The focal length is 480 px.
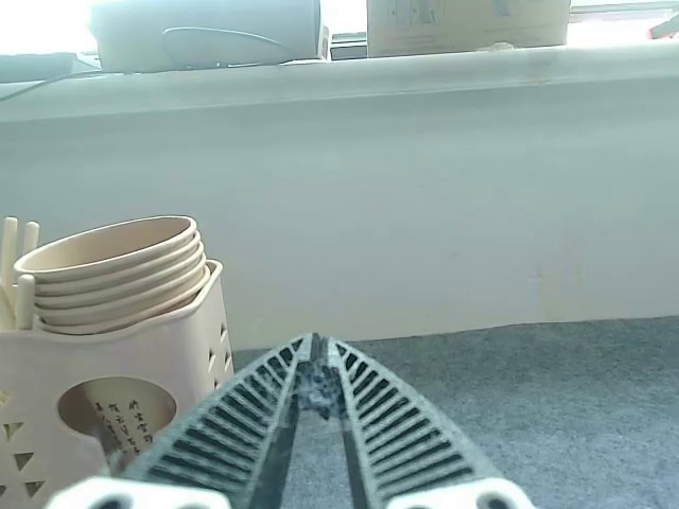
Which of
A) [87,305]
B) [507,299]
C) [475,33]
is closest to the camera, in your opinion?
[87,305]

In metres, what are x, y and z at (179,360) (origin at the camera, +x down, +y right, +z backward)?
(0.044, -0.071, -0.199)

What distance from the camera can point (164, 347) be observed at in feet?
0.64

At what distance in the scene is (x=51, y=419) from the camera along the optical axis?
20.1cm

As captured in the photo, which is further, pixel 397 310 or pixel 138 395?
pixel 397 310

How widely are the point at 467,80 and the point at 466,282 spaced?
194mm

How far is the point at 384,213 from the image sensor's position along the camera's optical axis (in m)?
0.46

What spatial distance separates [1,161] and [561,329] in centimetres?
55.8

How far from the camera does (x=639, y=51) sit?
40.0cm

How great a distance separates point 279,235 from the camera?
1.520 ft

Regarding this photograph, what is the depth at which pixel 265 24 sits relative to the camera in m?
0.38

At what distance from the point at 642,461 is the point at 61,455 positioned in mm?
333

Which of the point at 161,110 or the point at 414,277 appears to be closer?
the point at 161,110

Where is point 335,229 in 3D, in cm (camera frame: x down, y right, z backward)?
(-2.5, -1.5, -46.3)

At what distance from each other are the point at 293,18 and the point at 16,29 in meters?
0.63

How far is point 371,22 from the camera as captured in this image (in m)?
0.45

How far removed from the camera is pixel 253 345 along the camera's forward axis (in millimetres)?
496
